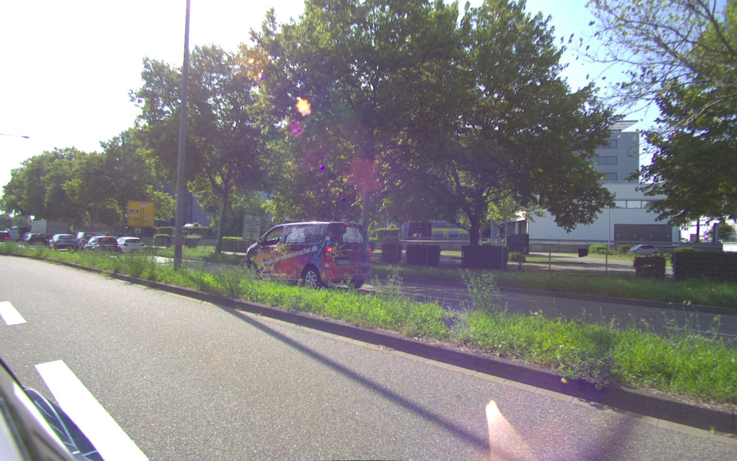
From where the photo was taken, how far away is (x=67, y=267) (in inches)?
705

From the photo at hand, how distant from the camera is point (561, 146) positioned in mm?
19286

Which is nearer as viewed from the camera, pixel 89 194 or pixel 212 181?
pixel 212 181

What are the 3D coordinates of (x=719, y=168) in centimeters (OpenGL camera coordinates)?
(1454, 239, -1559)

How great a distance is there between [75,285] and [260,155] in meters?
17.4

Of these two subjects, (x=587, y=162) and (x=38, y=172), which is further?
(x=38, y=172)

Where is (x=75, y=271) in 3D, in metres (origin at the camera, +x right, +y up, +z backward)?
(-11.86, -1.71, -15.83)

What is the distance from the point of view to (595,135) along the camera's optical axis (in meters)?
21.2

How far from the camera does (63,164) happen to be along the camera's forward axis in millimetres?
55049

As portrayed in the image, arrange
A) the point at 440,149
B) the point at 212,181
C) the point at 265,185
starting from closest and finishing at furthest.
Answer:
the point at 440,149 → the point at 265,185 → the point at 212,181

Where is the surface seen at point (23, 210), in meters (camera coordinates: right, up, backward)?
(-64.26, 3.45, -72.53)

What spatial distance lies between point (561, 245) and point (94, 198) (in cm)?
6150

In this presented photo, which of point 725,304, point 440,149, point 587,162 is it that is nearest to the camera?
point 725,304

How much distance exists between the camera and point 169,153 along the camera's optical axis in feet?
78.5

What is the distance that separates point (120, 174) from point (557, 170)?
43.2m

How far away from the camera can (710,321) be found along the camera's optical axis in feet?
24.6

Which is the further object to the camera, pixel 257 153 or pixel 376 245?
pixel 257 153

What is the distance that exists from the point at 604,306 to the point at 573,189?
13522 mm

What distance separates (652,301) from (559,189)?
46.7 ft

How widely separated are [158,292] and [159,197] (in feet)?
144

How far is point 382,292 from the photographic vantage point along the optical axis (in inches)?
438

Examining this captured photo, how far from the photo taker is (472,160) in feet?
55.7

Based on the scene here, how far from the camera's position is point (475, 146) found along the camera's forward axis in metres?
17.6
